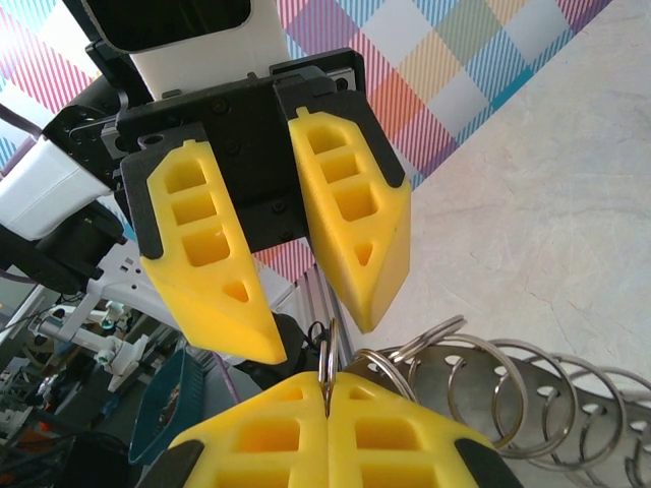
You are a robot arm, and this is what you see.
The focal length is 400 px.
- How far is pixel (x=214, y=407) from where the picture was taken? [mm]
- 760 mm
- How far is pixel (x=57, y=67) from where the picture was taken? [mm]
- 615 mm
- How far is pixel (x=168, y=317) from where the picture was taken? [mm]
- 476 mm
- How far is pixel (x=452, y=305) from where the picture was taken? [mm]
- 489 mm
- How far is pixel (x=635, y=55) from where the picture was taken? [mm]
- 509 mm
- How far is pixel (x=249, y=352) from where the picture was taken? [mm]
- 95 mm
